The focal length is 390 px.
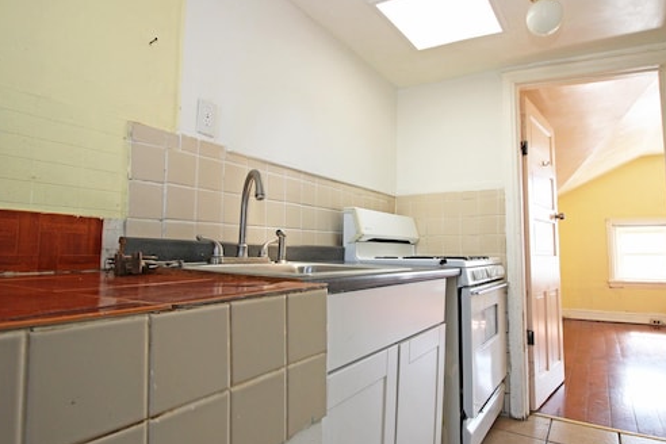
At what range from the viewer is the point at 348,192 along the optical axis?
2.20 meters

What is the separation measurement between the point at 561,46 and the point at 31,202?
2506 millimetres

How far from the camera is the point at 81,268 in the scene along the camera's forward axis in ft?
3.53

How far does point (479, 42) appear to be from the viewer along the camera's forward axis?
2.12m

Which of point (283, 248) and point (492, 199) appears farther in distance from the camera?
point (492, 199)

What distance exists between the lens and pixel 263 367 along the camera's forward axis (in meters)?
0.55

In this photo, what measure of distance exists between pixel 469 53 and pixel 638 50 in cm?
92

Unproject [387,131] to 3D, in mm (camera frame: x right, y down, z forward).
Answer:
(380, -614, 2641)

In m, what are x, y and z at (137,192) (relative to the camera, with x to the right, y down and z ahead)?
(-0.59, -0.09, 1.22)

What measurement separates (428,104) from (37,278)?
2.40 metres

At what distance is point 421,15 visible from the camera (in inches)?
75.1

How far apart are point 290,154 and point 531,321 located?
1.75 metres

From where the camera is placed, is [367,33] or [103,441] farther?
[367,33]

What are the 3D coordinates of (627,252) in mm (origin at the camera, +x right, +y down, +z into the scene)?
(4331, 447, 5496)

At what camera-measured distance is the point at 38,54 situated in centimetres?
103

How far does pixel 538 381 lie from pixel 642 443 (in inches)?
21.9

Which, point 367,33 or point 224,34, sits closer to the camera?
point 224,34

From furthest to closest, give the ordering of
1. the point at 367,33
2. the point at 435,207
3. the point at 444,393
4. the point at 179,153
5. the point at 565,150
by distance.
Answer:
the point at 565,150 → the point at 435,207 → the point at 367,33 → the point at 444,393 → the point at 179,153

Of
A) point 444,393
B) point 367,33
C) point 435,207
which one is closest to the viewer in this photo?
point 444,393

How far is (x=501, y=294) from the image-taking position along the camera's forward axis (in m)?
2.17

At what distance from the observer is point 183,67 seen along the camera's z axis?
1350 millimetres

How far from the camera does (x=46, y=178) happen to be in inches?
40.8

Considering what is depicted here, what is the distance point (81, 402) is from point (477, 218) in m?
2.35
